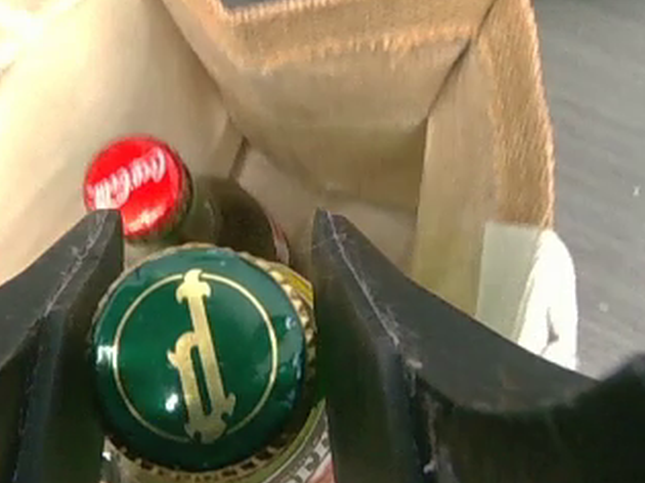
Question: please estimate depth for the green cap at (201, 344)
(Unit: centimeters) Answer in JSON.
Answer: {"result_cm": 11.0}

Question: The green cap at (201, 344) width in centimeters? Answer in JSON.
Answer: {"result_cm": 3.0}

